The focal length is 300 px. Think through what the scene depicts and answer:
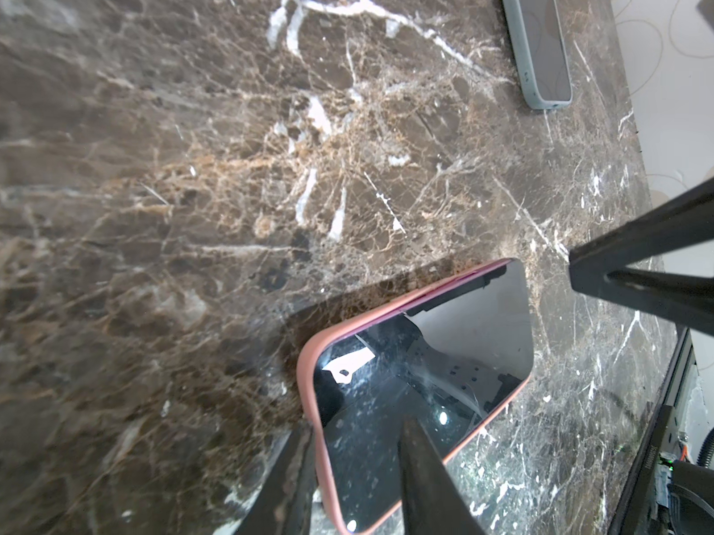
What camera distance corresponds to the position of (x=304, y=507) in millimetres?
80

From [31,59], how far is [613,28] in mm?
591

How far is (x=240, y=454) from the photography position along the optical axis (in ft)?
0.329

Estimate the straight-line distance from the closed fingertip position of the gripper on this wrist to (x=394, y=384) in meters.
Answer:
0.032

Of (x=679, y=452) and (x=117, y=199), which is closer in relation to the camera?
(x=117, y=199)

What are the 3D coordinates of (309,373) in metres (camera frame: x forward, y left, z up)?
(0.101, 0.016, -0.033)

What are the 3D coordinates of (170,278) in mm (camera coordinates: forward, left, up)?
(93, 58, -3)

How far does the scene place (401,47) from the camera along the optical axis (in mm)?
163

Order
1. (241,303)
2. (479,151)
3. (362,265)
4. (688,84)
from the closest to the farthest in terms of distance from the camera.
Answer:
1. (241,303)
2. (362,265)
3. (479,151)
4. (688,84)

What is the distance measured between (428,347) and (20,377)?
0.423 ft

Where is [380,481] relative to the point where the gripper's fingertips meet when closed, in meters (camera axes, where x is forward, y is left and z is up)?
(0.022, -0.010, -0.026)

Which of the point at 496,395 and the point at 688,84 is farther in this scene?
the point at 688,84

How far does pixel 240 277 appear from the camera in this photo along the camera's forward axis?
0.105 metres

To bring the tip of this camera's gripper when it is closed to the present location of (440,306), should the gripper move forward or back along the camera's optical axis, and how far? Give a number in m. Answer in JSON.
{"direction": "forward", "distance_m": 0.043}

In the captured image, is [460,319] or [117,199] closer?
[117,199]

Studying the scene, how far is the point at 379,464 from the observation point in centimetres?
11.6

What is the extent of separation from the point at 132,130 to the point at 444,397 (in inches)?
5.94

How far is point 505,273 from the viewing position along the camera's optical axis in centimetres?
16.8

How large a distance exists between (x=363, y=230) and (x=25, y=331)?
111 millimetres

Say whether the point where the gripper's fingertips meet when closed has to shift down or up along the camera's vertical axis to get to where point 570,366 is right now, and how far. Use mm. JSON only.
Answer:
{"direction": "down", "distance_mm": 24}

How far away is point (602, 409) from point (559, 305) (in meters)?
0.113

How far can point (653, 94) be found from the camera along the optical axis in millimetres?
442

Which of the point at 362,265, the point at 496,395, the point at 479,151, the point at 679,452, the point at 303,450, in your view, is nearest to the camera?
the point at 303,450

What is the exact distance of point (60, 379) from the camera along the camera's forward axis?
0.078 meters

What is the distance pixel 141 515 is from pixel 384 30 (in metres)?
0.210

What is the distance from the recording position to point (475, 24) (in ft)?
0.682

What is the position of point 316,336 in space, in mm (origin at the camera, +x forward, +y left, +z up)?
(107, 14, -23)
